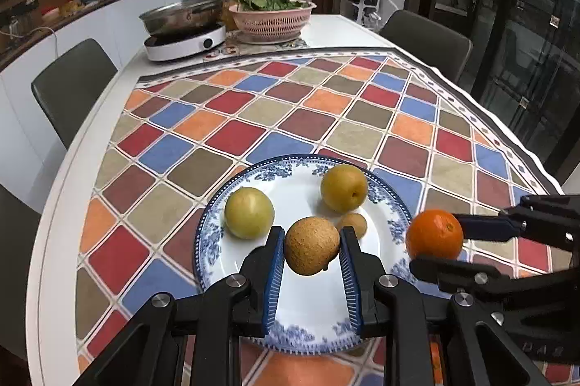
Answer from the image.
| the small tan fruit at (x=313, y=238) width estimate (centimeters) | 2.4 |
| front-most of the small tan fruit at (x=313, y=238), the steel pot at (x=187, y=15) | small tan fruit |
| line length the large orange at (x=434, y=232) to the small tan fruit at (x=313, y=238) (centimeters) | 7.4 |
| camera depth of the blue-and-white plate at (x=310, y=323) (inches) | 7.1 |
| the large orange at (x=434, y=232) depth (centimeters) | 12.9 |
